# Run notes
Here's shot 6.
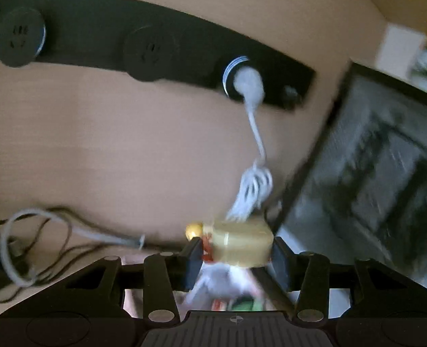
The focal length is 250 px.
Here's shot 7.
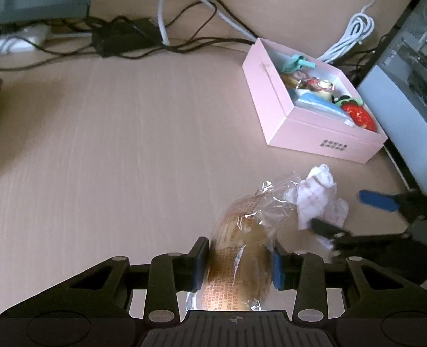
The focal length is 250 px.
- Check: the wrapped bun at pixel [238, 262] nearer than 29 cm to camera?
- Yes.
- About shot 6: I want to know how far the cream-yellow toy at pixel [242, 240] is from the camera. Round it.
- Approx. 13 cm.
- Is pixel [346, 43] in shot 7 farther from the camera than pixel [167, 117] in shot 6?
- Yes.
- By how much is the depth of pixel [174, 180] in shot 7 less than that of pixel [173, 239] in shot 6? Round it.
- 22 cm.
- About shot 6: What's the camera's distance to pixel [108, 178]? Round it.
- Approx. 35 cm.
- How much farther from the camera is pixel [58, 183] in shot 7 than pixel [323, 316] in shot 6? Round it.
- 15 cm.
